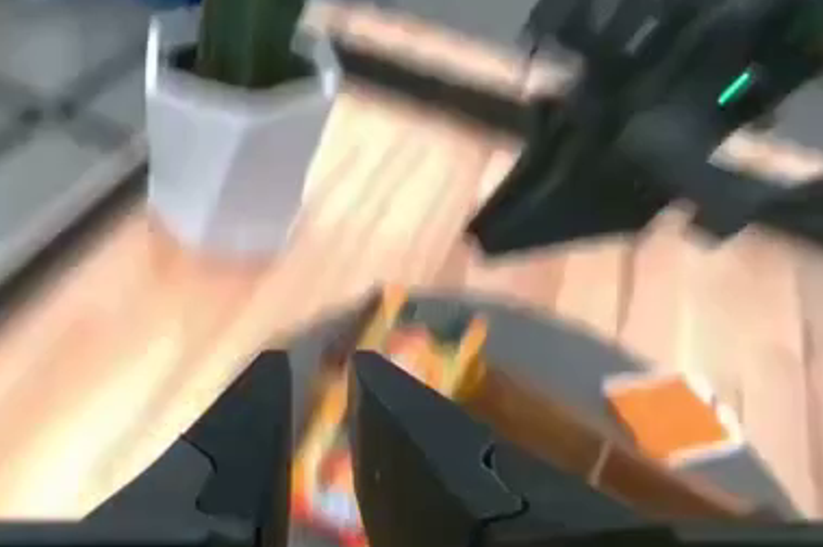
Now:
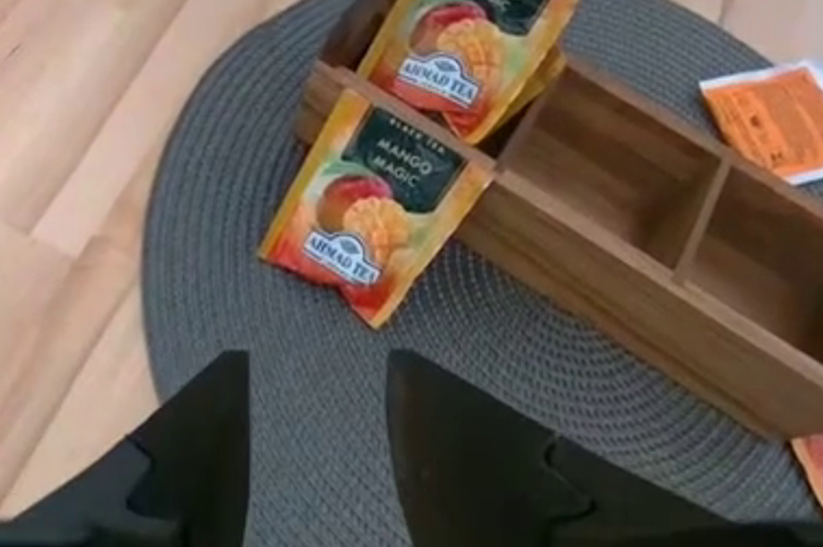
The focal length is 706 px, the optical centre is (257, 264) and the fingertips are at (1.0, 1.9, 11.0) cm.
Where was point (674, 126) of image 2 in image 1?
[567, 412]
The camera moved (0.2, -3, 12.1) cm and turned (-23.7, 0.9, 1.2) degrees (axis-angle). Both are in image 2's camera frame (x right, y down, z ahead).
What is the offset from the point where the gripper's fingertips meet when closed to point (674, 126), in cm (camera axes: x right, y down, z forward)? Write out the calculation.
In image 1: (567, 412)
Lens distortion: small
With the camera's turn undone = (567, 412) rotated by (23.7, -0.9, -1.2) degrees = (554, 109)
Disparity in x = 554 - 674 = -120 px
Pixels from centre = 554 - 257 = 297 px
Depth = (focal length × move right - pixels from centre × move ahead) / disparity = (706 × 0.2 - 297 × 12.1) / (-120) = (141.2 - 3593.7) / (-120) = -3452.5 / (-120) = 28.8 cm
Right of the camera ≈ 17.2 cm
Down from the camera ≈ -5.7 cm
Offset = (right, down, depth) - fingertips = (17.2, -5.7, 28.8) - (1.0, 1.9, 11.0) = (16.2, -7.6, 17.8) cm
Would closing now pinch that exact spot? no
